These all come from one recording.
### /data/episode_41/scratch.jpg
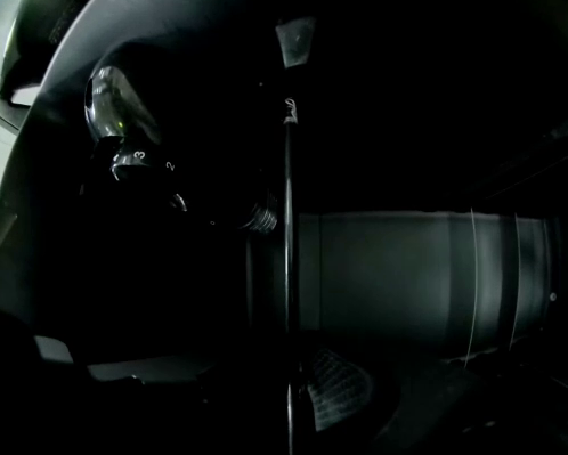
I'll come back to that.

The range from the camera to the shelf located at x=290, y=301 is 9.8 cm.
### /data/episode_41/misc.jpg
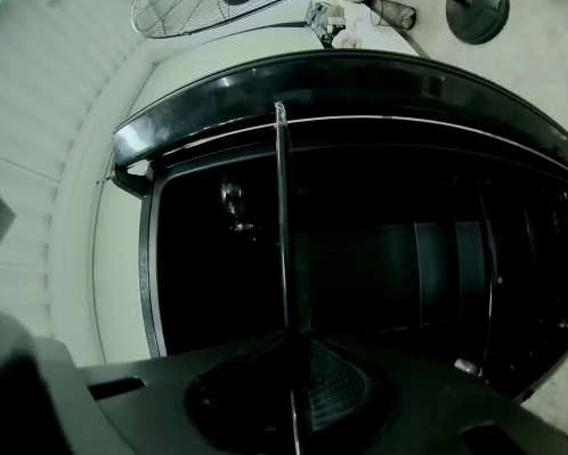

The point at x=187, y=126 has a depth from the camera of 12.8 cm.
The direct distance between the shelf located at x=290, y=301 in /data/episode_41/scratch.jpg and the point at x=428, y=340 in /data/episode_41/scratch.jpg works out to 30.2 cm.
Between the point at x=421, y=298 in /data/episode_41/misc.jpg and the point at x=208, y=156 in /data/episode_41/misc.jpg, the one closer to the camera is the point at x=208, y=156 in /data/episode_41/misc.jpg.
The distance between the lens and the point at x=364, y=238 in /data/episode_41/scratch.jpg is 26.4 cm.
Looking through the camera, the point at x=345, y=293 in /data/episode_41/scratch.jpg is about 26.3 cm away.
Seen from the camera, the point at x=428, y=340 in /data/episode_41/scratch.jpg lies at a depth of 20.1 cm.
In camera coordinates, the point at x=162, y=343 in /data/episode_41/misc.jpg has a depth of 13.9 cm.
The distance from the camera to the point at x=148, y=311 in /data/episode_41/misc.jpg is 14.8 cm.
